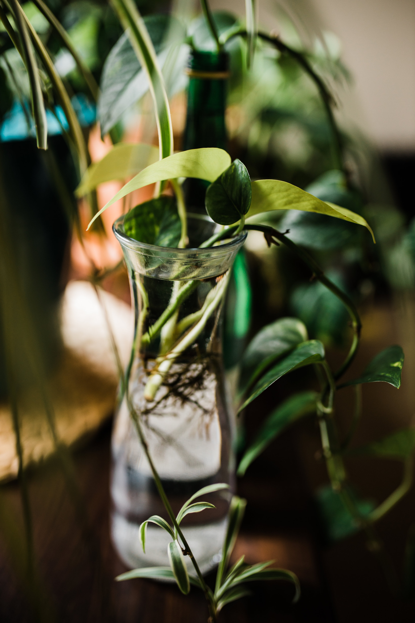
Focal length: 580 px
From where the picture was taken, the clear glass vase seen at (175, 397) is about 0.34 m away.
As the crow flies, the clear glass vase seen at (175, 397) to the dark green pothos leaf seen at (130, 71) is 0.20 m.
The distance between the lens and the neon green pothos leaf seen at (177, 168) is 0.27 m.
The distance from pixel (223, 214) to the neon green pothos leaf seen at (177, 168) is 0.03 m.
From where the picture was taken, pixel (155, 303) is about 0.32 m away.
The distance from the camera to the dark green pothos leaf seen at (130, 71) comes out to 0.36 m.
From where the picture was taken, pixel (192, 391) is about 0.34 m away.
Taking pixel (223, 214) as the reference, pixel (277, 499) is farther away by 0.20 m.
